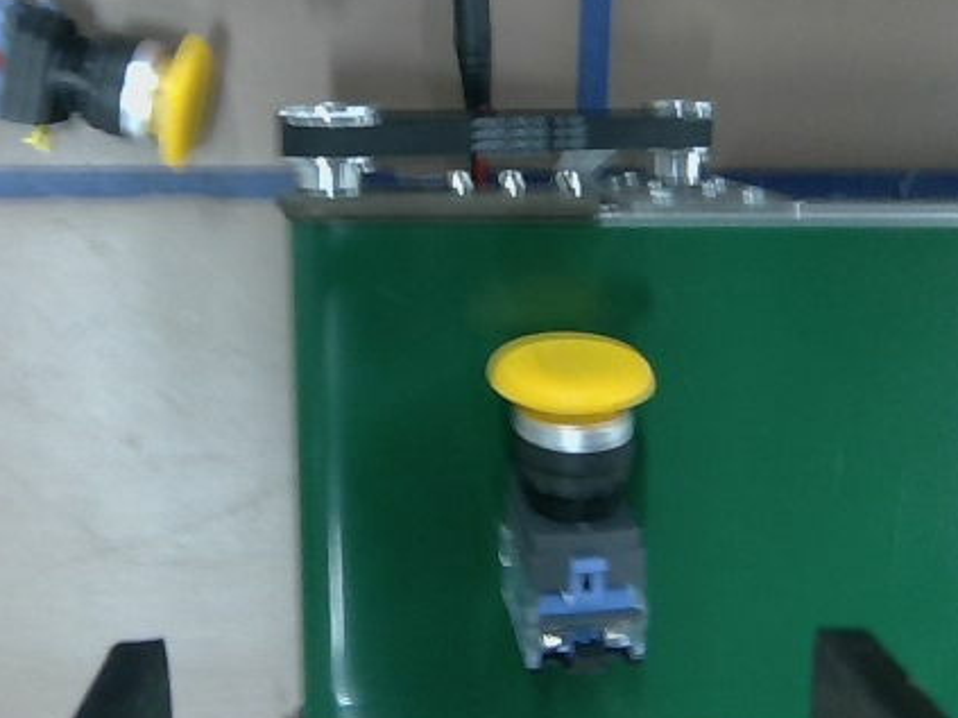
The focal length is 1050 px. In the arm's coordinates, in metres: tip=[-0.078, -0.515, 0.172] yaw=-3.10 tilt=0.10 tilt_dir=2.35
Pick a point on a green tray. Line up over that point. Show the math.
Green tray: pixel (879, 424)
Spot straight below the gripper: (420, 415)
Offset right in the picture ≈ 0.127 m
Offset up in the picture ≈ -0.008 m
Picture right, in the arm's axes = (cos(yaw), sin(yaw)) = (cos(-3.10), sin(-3.10)) = (-0.999, -0.042)
Picture up, in the arm's axes = (-sin(yaw), cos(yaw)) = (0.042, -0.999)
Move = offset right × picture right + offset up × picture up = 0.127 × (-0.999, -0.042) + (-0.008) × (0.042, -0.999) = (-0.127, 0.003) m
New position = tip + move = (-0.078, -0.515) + (-0.127, 0.003) = (-0.205, -0.512) m
Distance to move = √((-0.127)² + 0.003²) = 0.127 m
Lined up already (within 0.02 m)? 0.127 ≥ 0.02, so no
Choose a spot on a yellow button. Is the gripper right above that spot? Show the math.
Yellow button: pixel (562, 377)
Spot straight below the gripper: (420, 415)
Offset right in the picture ≈ 0.035 m
Offset up in the picture ≈ 0.014 m
Picture right, in the arm's axes = (cos(yaw), sin(yaw)) = (cos(-3.10), sin(-3.10)) = (-0.999, -0.042)
Picture up, in the arm's axes = (-sin(yaw), cos(yaw)) = (0.042, -0.999)
Move = offset right × picture right + offset up × picture up = 0.035 × (-0.999, -0.042) + 0.014 × (0.042, -0.999) = (-0.034, -0.015) m
New position = tip + move = (-0.078, -0.515) + (-0.034, -0.015) = (-0.112, -0.530) m
Distance to move = √((-0.034)² + (-0.015)²) = 0.037 m
Lined up (within 0.02 m)? 0.037 ≥ 0.02, so no
